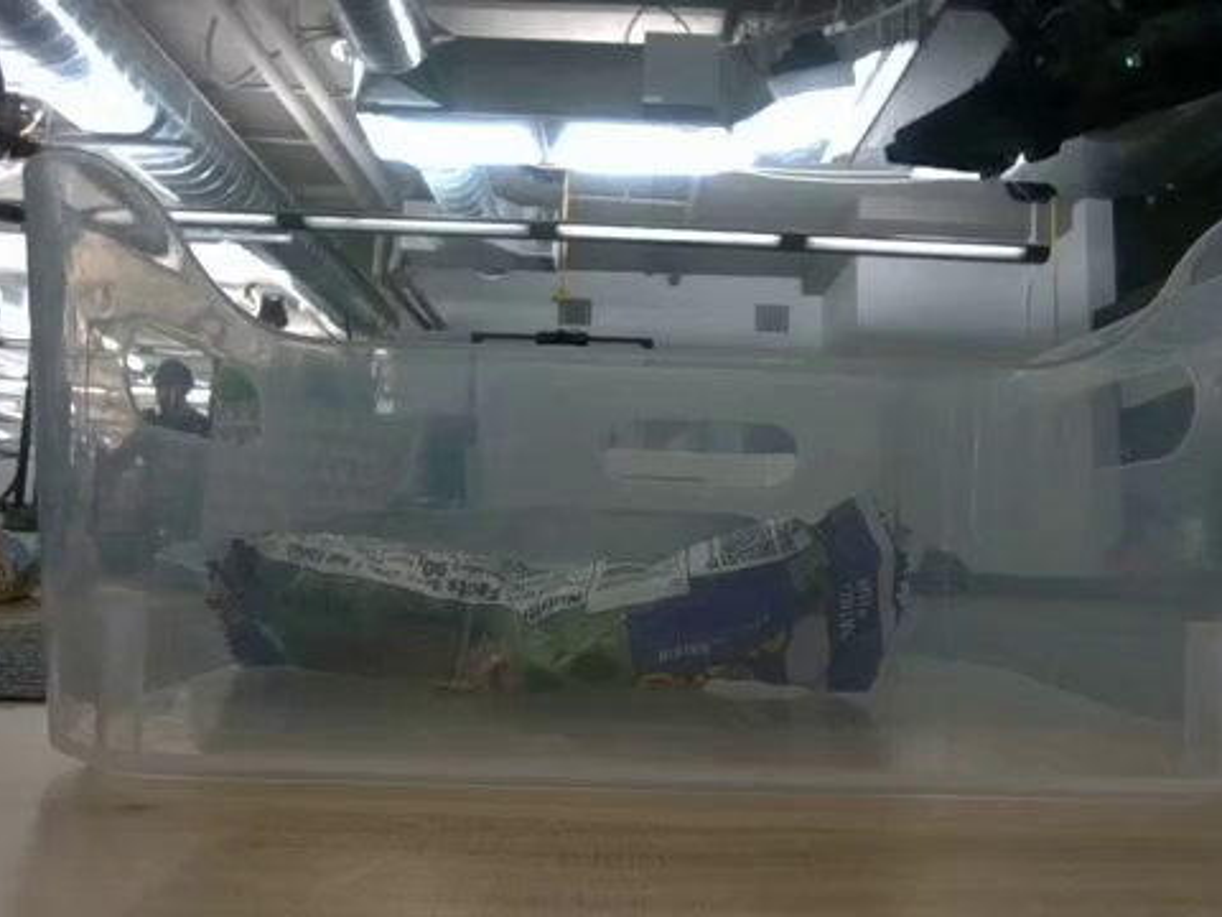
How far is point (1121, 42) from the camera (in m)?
0.48
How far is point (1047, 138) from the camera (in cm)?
52.3
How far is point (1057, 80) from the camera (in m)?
0.45
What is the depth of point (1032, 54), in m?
0.51
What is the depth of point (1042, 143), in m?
0.53
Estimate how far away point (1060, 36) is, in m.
0.43
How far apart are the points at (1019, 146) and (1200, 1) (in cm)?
13.3
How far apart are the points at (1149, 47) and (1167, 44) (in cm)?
1.0
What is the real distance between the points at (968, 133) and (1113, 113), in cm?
9.0
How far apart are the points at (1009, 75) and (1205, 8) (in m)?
0.12
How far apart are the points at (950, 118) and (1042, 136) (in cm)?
7.8
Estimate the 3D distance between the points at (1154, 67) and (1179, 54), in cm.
1.5
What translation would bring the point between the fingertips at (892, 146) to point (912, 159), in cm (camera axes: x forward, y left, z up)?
1.6, -1.8, -0.2
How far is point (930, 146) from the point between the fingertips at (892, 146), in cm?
3.2
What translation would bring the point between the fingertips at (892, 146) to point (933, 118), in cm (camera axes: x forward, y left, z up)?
-3.0, -1.5, 0.6
